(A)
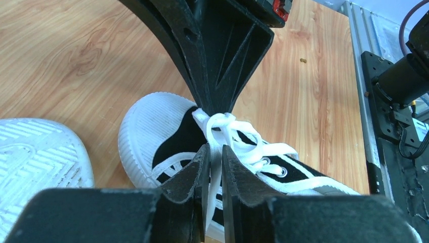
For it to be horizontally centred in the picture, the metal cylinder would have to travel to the left.
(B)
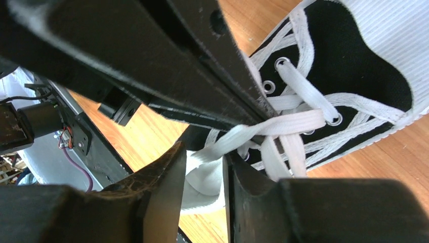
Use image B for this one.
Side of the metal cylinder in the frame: left.
